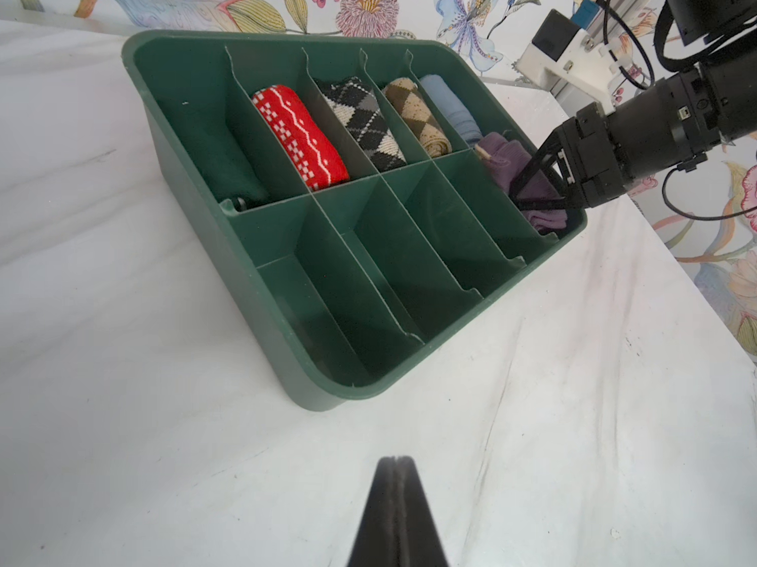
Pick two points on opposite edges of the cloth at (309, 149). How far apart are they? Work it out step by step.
Real size ~ 8.5 cm
Opposite edges: (268, 87), (332, 184)
Size in pixels = sqrt((332 - 268)**2 + (184 - 87)**2) = 116 px
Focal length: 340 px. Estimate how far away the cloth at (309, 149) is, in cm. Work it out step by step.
Distance from the camera = focal length * real size / size in pixels = 340 * 8.5 / 116 = 24.9 cm
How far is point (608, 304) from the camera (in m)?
0.424
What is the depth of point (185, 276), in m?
0.229
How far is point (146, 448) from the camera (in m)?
0.181
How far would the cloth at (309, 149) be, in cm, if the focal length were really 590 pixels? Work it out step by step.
Distance from the camera = focal length * real size / size in pixels = 590 * 8.5 / 116 = 43.2 cm
